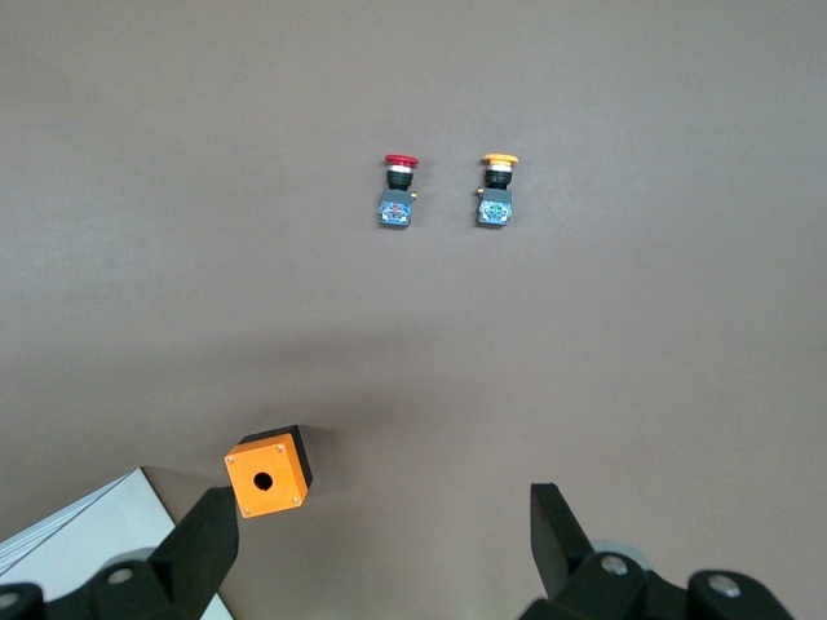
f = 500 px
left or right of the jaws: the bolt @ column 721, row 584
Right.

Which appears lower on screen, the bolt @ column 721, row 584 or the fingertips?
The bolt @ column 721, row 584.

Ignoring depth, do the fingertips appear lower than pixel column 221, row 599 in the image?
No.

